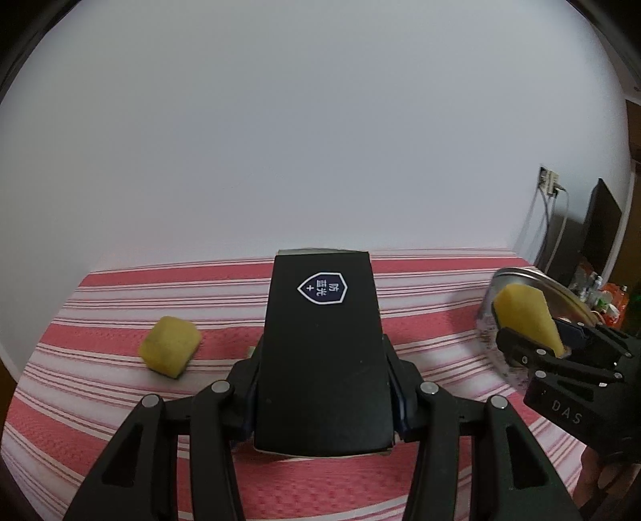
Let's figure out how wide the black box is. 44 mm
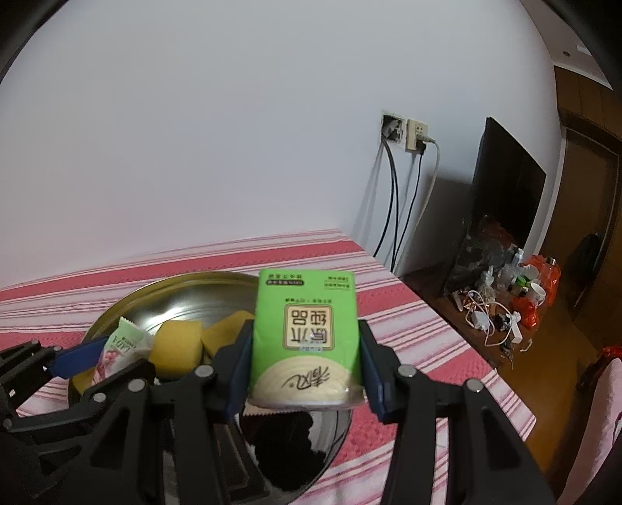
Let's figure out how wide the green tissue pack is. 49 mm
